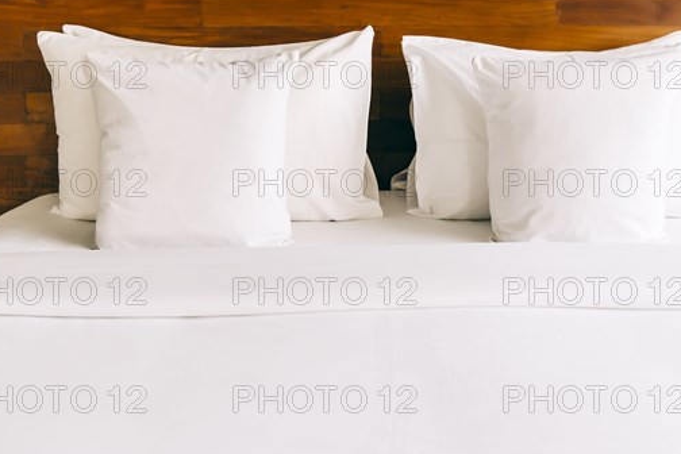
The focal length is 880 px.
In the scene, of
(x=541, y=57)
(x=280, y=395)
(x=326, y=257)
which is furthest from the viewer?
(x=541, y=57)

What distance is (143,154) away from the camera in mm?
2077

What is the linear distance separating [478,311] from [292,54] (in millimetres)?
927

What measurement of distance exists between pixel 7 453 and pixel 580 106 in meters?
1.45

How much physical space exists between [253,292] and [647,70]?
1.12 m

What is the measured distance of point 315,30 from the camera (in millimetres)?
2684

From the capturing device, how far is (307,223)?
93.4 inches

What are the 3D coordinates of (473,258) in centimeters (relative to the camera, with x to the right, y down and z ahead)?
(28, 7, 183)

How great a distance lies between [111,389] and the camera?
1.47m

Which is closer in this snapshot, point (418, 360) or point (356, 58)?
point (418, 360)

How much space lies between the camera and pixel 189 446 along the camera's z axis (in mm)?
1319

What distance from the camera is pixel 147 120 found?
2.09 metres

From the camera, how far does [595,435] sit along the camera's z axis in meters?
1.32

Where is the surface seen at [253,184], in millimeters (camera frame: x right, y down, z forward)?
(-206, -101, 2094)

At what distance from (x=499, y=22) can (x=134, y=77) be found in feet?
3.80

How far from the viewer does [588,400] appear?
140cm

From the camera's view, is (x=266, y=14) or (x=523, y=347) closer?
(x=523, y=347)

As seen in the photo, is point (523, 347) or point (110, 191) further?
point (110, 191)

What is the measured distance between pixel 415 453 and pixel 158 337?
589mm

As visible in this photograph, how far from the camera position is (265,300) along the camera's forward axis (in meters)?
1.73

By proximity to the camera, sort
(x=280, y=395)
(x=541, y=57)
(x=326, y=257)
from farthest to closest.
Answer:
(x=541, y=57)
(x=326, y=257)
(x=280, y=395)

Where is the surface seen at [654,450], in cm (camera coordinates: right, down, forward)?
(46, 33, 129)

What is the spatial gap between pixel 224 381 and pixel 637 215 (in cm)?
111
